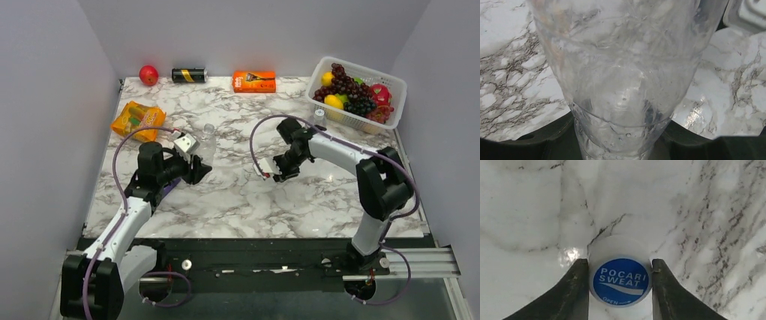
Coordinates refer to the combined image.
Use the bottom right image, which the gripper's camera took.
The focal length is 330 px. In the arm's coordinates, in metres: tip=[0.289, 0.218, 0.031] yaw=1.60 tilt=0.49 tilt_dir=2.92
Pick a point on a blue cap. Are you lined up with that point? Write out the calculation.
Blue cap: at (621, 281)
Spot straight below the gripper: (621, 267)
Gap right in the image ≈ -0.001 m
Gap up in the image ≈ 0.001 m
Image right, in the arm's axes = (cos(yaw), sin(yaw)) = (cos(1.60), sin(1.60)) = (-0.029, 1.000)
Image up, in the arm's axes = (-sin(yaw), cos(yaw)) = (-1.000, -0.029)
Move = gap right × image right + gap up × image up = -0.001 × (-0.029, 1.000) + 0.001 × (-1.000, -0.029) = (-0.001, -0.001) m
Target = tip + move = (0.289, 0.218) + (-0.001, -0.001) = (0.288, 0.217) m
Distance to move = √((-0.001)² + (-0.001)²) = 0.001 m
Lined up (within 0.02 m)? 0.001 < 0.02, so yes
